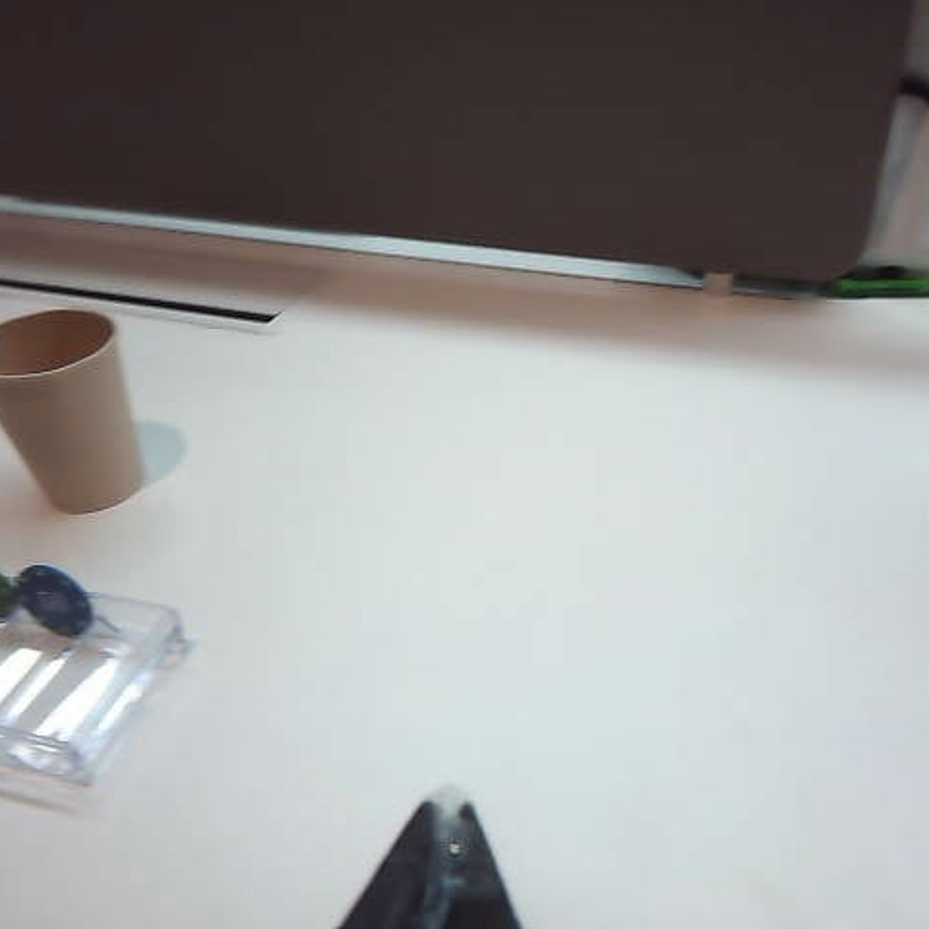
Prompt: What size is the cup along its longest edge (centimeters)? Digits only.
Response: 11.1

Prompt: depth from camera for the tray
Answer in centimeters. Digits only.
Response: 39.4

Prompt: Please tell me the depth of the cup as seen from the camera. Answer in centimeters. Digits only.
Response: 44.3

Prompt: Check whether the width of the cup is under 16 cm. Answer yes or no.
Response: Yes.

